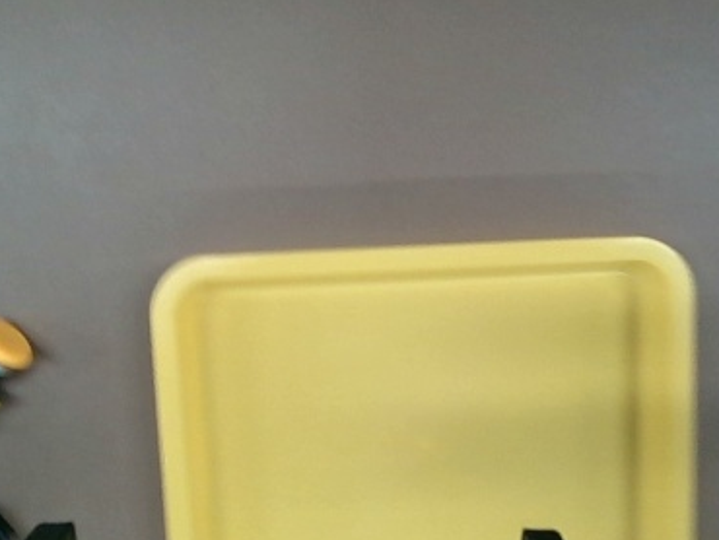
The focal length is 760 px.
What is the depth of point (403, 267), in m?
0.459
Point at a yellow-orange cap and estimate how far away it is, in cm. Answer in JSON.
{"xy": [4, 344], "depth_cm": 46.9}
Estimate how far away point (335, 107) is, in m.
0.478
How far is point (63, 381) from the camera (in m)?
0.493
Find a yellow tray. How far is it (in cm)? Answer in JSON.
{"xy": [376, 412], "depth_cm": 49.6}
